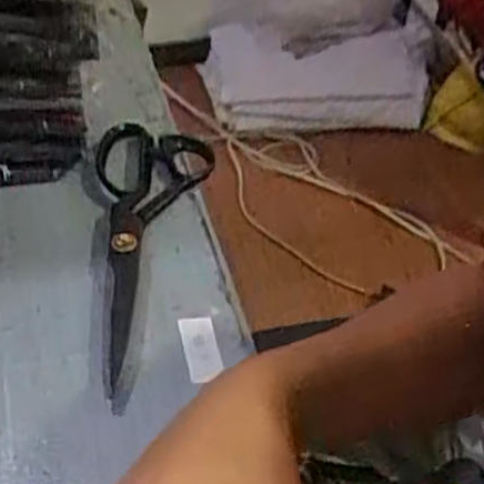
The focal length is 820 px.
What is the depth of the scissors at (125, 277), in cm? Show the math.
Edges: (204, 141), (106, 396)
Physical size across the view ≈ 17.8 cm
Size in pixels = √((204 − 106)² + (396 − 141)²) = 273 px
Distance = focal length × physical size ÷ size in pixels = 820 × 17.8 ÷ 273 = 53.5 cm
